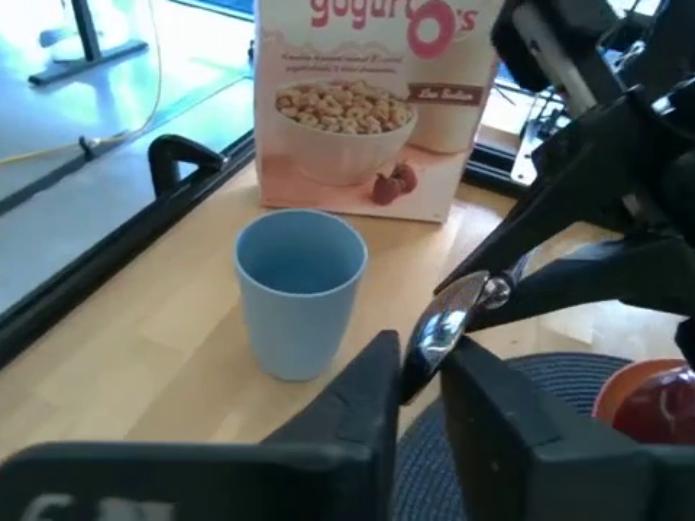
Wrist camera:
Operator: If the light blue cup at (300, 248) should be pushed toward the red fruit at (674, 413), do the fingers go on its left or right side in the camera image?
Robot: left
Operator: If the arm picks up the light blue cup at (300, 248) and sets it down on the red fruit at (674, 413), is its sideways motion in the image rightward?
Robot: yes
Operator: Assuming the red fruit at (674, 413) and the package at (374, 78) were identical in real size, which would cover more pixels, the package at (374, 78) or the red fruit at (674, 413)?
Robot: the red fruit
Operator: If objects in the photo were listed from top to bottom, which of the red fruit at (674, 413) or the light blue cup at (300, 248) would come earlier?
Robot: the light blue cup
Operator: With view-space z negative in front of the camera, would the package at (374, 78) or the red fruit at (674, 413) have a z of smaller magnitude? Answer the red fruit at (674, 413) or the package at (374, 78).
Robot: the red fruit
